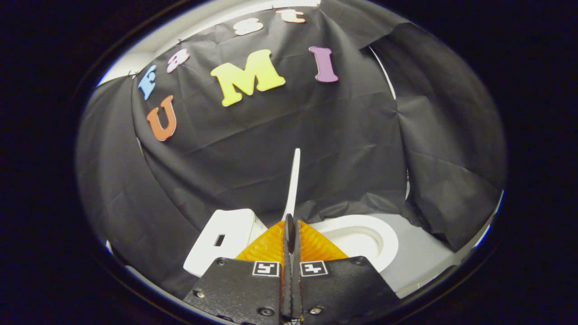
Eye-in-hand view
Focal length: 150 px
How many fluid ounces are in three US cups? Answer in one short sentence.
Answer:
Three US cups hold 24 US fluid ounces.
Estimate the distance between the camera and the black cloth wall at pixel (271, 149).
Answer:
approximately 91.1 cm
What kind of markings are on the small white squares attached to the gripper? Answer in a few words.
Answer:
Black blocky marker patterns
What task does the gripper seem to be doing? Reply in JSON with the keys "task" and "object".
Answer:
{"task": "gripping or moving a thin object near a white fixture", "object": "thin white stick-like item"}
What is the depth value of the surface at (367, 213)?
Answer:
approximately 104.5 cm
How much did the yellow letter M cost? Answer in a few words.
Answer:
Can't tell from the photo
